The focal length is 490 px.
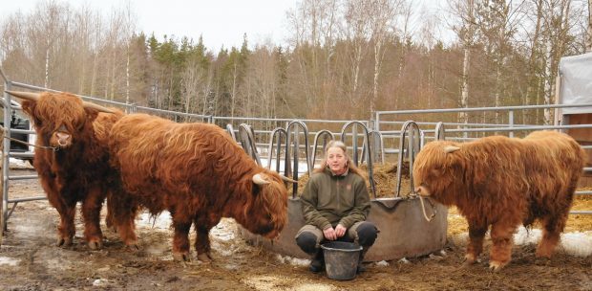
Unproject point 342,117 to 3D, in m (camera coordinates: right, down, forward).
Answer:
(2.11, -1.28, 22.20)

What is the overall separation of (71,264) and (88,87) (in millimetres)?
29362

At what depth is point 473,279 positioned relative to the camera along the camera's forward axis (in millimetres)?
4328

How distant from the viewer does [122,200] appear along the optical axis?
520 centimetres

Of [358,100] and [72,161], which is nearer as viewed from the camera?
[72,161]

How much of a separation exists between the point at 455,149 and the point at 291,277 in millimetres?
1920

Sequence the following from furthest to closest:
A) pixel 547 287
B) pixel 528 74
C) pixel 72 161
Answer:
pixel 528 74 > pixel 72 161 > pixel 547 287

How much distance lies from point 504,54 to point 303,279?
15.0 meters

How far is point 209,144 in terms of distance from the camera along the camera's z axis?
4.58 m

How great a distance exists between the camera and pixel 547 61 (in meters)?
15.1

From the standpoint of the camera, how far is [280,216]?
4.53 m

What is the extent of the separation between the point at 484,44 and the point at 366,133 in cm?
1421

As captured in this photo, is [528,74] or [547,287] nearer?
[547,287]

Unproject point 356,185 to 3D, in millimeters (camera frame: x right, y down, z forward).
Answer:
(569, 372, 4574)

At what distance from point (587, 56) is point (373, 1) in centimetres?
1623

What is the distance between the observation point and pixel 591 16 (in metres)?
10.7

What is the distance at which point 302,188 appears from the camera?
617 cm

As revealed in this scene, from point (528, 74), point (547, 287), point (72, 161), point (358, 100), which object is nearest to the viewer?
point (547, 287)

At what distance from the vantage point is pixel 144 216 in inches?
278

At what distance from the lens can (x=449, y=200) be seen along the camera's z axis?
463 centimetres

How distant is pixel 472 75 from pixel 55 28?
2528 cm

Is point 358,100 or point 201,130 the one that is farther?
point 358,100

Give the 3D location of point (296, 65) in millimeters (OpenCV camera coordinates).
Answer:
(28, -4751, 29047)
